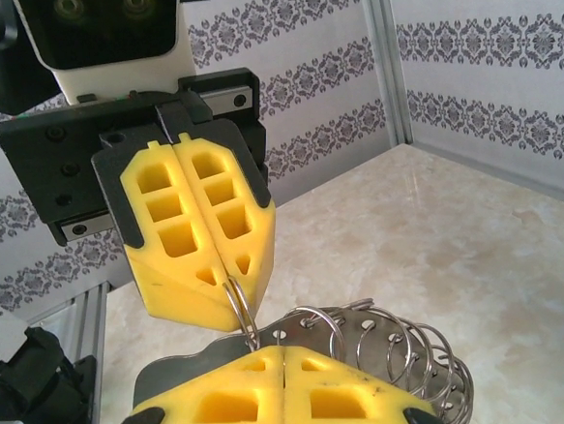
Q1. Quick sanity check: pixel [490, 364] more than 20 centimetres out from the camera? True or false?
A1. true

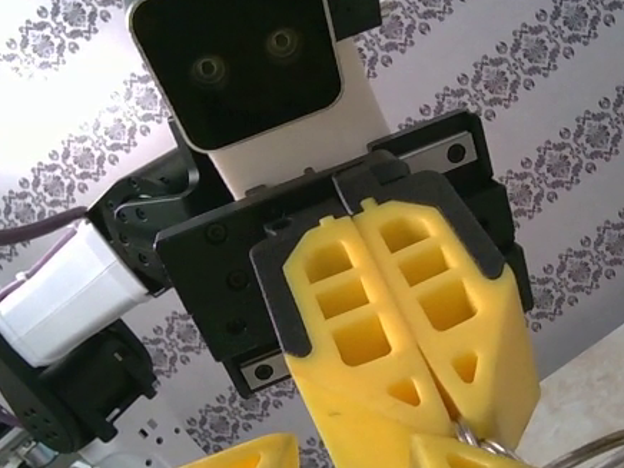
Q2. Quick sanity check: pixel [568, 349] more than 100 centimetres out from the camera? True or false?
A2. false

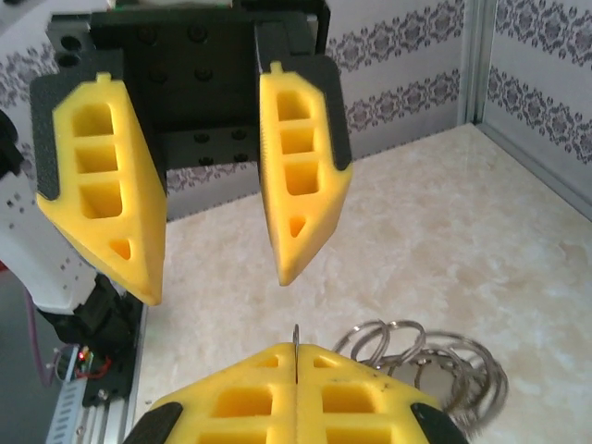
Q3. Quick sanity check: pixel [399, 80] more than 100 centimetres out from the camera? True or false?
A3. false

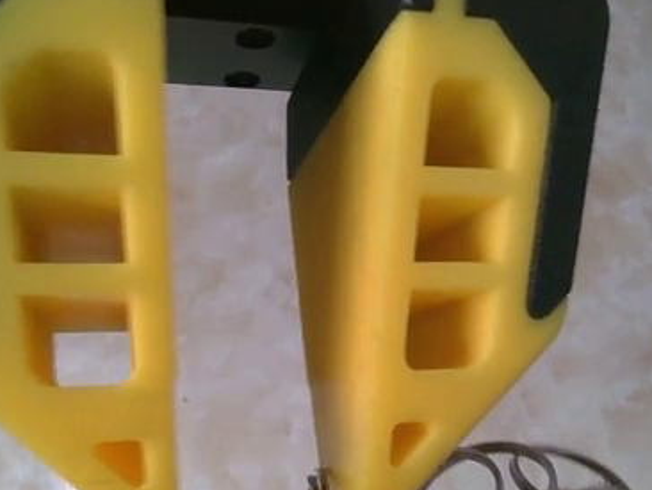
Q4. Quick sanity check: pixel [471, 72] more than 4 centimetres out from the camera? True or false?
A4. true

